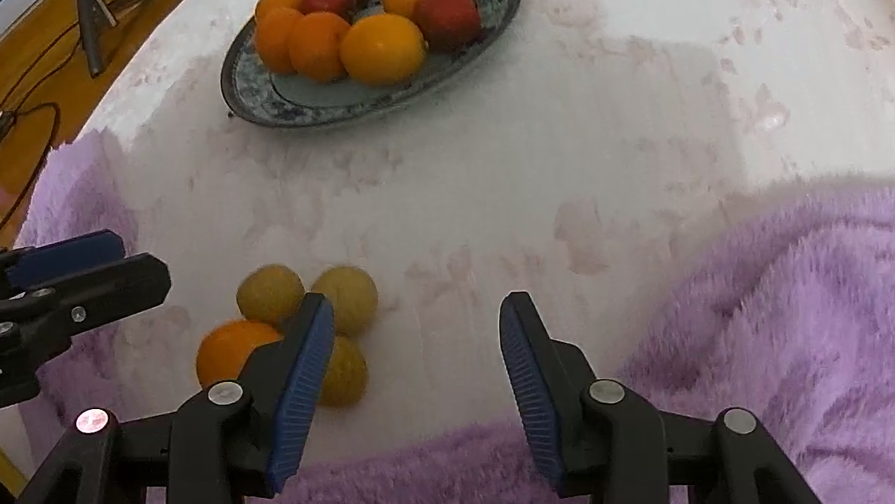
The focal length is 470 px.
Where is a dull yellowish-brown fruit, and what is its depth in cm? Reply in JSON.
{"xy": [349, 289], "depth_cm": 14.6}
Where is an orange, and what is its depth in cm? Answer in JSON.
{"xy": [223, 350], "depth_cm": 13.4}
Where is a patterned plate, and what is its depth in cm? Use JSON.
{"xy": [257, 95], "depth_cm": 24.0}
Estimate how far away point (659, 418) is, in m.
0.067
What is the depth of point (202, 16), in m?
0.364
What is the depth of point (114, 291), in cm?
12.7
